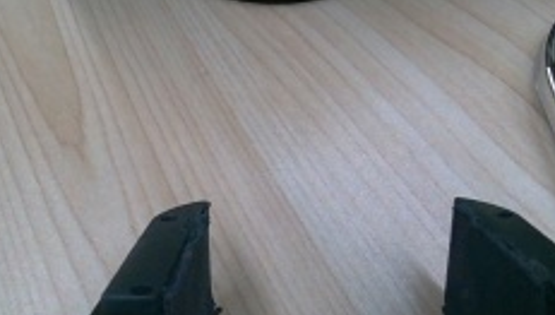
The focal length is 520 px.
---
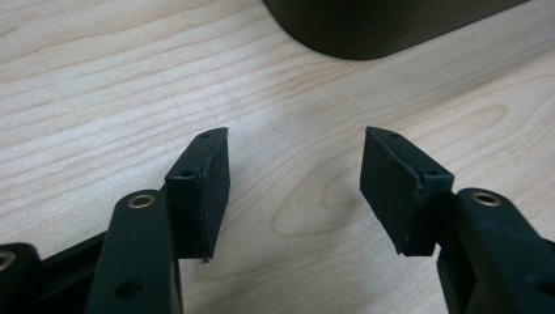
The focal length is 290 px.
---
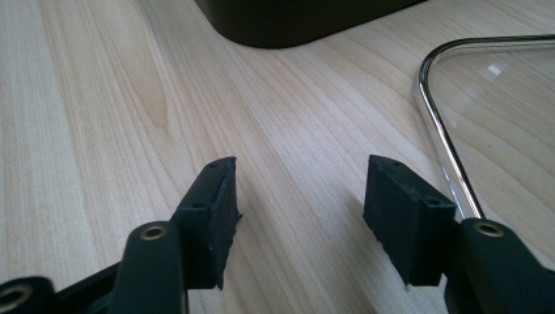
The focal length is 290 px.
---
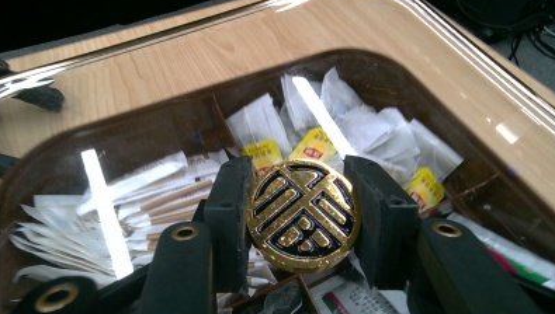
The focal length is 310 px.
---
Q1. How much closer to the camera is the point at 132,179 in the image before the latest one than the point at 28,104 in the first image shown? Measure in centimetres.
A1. 2.5

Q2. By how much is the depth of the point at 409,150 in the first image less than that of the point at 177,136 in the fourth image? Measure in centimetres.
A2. 8.3

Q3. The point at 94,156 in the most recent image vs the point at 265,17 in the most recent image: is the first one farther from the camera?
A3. Nope.

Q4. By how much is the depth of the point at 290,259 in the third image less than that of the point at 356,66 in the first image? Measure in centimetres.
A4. 4.8

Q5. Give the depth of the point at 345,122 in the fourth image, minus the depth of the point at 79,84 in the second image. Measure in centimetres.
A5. 8.5

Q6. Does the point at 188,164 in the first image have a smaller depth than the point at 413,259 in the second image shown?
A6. Nope.

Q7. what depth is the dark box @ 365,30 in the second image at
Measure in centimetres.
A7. 11.8

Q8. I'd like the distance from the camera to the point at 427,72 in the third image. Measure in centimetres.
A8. 14.5

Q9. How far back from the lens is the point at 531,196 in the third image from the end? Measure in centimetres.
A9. 12.1

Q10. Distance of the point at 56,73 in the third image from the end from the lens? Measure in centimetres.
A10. 11.8

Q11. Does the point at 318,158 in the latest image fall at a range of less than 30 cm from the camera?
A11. Yep.

